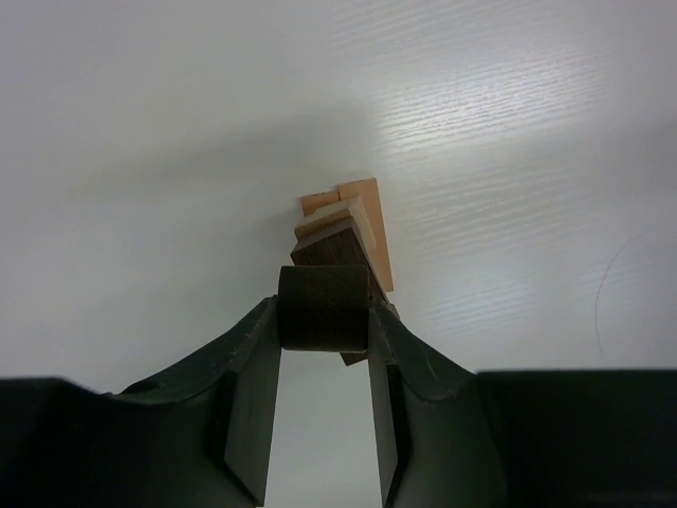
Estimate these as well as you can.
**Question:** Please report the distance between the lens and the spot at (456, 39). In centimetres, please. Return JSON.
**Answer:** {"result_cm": 24.5}

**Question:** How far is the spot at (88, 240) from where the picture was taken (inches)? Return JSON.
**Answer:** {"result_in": 11.3}

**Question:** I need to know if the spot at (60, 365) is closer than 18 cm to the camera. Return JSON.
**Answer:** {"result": false}

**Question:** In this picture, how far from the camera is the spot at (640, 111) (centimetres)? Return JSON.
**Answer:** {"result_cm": 25.1}

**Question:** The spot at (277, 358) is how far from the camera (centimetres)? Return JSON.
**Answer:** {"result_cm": 13.6}

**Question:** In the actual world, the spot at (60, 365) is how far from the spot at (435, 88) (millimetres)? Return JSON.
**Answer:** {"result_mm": 338}

